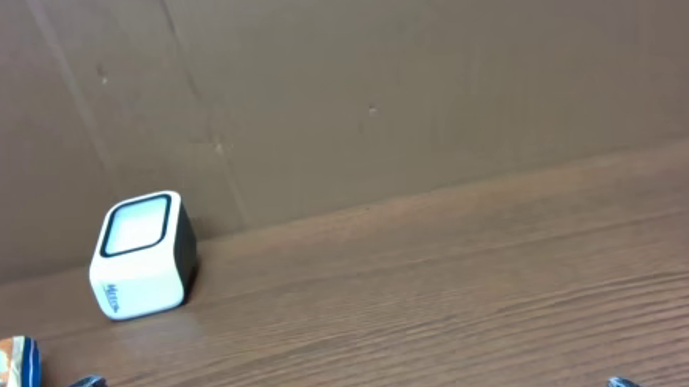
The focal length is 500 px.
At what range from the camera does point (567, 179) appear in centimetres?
57.0

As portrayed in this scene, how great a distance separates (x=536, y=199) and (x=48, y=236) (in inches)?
24.66

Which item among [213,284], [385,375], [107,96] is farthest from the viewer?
[107,96]

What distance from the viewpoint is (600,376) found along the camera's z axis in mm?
306

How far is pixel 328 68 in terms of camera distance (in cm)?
58.3

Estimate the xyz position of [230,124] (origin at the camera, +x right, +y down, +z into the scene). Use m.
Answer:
(-0.136, -0.083, 0.611)

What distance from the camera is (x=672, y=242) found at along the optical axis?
41.7cm

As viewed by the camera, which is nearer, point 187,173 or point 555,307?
point 555,307

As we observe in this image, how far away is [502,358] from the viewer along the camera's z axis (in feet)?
1.12

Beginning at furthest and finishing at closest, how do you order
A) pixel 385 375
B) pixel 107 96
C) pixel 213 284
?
pixel 107 96
pixel 213 284
pixel 385 375

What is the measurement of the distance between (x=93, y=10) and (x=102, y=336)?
13.92 inches

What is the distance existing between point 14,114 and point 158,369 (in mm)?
390

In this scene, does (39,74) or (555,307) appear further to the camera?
(39,74)

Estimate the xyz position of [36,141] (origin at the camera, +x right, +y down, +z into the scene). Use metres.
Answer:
(-0.380, -0.064, 0.625)

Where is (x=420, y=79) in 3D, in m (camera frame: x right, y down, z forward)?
(0.088, -0.131, 0.585)

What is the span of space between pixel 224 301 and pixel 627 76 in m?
0.52

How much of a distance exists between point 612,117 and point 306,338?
17.72 inches

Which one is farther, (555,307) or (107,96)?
(107,96)

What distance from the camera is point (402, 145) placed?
616 millimetres

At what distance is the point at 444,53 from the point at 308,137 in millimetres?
186

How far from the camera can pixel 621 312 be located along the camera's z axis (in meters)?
0.35

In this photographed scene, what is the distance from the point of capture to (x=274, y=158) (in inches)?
24.65

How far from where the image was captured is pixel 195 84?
0.59 meters
